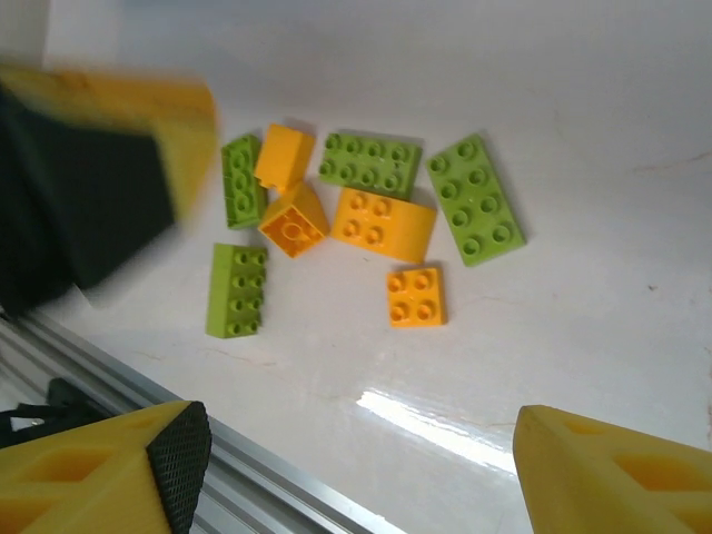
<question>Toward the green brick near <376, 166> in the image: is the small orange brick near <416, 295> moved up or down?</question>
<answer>Up</answer>
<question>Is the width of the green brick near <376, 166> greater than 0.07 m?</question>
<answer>No</answer>
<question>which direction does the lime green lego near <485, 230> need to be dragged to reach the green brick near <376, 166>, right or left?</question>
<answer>Left</answer>
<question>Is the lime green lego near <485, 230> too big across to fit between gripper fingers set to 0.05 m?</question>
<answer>No</answer>
